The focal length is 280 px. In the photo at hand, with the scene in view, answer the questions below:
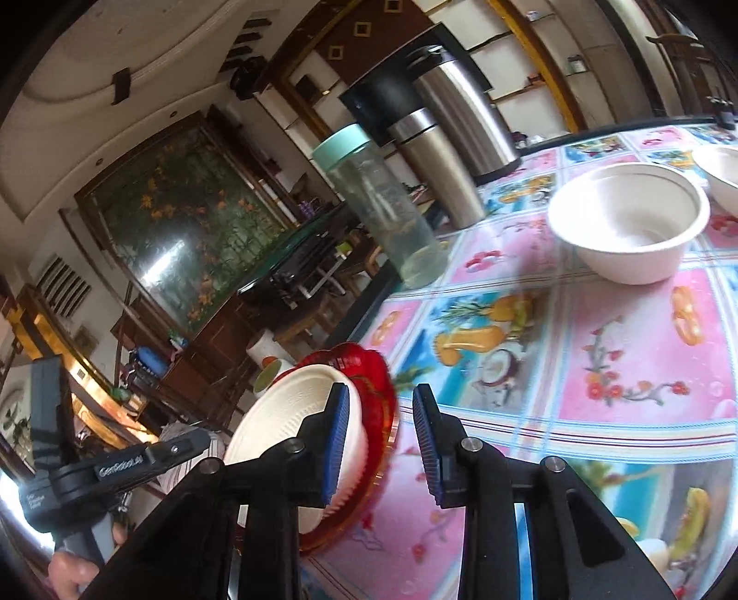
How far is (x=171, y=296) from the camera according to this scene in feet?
7.60

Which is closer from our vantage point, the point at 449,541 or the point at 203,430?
the point at 449,541

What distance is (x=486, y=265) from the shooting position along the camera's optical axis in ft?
0.97

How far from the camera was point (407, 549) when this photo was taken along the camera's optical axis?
0.415 ft

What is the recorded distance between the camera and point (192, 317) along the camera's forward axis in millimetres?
2463

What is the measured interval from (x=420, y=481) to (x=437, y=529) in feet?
0.12

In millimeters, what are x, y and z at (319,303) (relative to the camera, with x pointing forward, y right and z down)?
(1512, -308, -76)

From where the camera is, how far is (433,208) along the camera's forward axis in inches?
21.43

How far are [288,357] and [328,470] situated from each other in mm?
2194

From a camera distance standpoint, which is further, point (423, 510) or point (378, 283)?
point (378, 283)

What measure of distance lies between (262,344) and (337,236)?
3.272 ft

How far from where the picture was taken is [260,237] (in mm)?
3045

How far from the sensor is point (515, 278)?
9.86 inches

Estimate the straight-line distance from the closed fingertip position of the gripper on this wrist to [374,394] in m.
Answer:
0.06

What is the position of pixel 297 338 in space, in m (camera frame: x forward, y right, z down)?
(1.783, -0.515, 0.135)

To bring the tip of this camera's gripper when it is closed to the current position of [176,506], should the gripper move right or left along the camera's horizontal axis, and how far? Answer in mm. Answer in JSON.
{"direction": "left", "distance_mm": 55}

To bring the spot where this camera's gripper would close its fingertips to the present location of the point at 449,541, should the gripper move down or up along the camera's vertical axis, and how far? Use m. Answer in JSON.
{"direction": "down", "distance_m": 0.088}

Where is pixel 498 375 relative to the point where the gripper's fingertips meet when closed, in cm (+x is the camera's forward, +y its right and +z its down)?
(5.9, 8.6, 0.5)

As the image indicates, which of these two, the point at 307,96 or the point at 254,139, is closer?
the point at 307,96

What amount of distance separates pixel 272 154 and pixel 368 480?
12.777ft

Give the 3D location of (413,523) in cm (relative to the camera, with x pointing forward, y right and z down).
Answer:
(14.0, 2.2, 12.6)

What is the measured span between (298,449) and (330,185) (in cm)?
336.1

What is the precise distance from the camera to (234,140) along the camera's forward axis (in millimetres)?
2764

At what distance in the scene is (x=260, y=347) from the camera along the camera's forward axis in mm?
2068

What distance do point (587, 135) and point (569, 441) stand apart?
61.8 cm

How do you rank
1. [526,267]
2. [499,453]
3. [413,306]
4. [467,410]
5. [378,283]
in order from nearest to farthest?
1. [499,453]
2. [467,410]
3. [526,267]
4. [413,306]
5. [378,283]

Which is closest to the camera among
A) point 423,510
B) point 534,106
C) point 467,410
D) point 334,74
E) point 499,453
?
point 499,453
